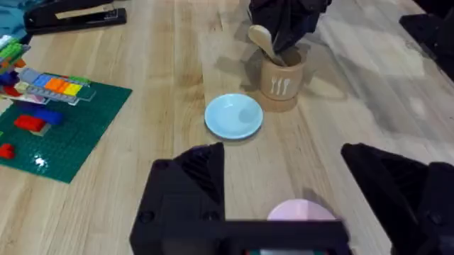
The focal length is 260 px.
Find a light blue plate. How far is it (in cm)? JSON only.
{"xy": [234, 112], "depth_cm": 36.4}
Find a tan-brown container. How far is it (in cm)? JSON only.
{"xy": [281, 80], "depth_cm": 34.9}
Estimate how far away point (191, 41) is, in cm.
47.1
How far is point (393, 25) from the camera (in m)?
0.48
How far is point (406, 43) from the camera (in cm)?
45.4
